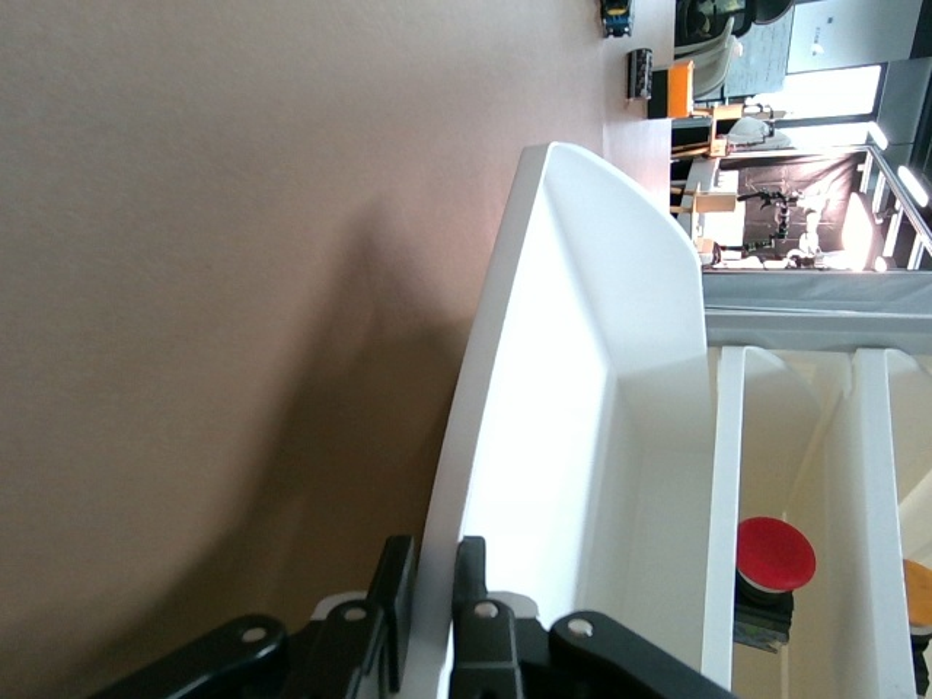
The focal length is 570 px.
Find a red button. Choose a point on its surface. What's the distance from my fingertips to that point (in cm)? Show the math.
Where the fingertips would meet: pixel (435, 569), depth ≈ 16.4 cm
Red button: pixel (775, 552), depth ≈ 27.0 cm
Ahead = object depth - fingertip depth = 27.0 - 16.4 = 10.6 cm
Right of the fingertips ≈ 15.7 cm
Down from the fingertips ≈ 3.3 cm
Distance = √(ahead² + right² + down²) = √(10.6² + 15.7² + 3.3²) = 19.2 cm
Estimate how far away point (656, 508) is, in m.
0.361
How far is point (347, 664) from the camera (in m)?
0.095
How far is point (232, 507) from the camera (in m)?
0.187
